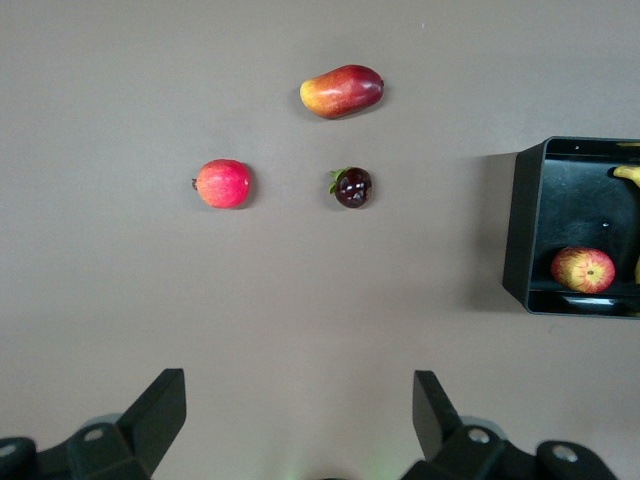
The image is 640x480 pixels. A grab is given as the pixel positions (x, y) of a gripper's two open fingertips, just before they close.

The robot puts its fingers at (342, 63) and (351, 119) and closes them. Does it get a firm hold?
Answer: Yes

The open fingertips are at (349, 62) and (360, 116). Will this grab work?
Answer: Yes

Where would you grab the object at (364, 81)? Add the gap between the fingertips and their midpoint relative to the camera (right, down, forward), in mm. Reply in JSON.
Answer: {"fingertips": [[333, 65], [350, 121]], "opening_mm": 84, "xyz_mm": [28, -225, 577]}

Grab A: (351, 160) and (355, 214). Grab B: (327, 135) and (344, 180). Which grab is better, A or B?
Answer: A

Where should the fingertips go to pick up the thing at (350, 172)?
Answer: [[346, 162], [354, 213]]

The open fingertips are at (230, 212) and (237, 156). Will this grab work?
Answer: Yes

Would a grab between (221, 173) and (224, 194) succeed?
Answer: No

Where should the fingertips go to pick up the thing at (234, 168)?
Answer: [[225, 154], [225, 213]]

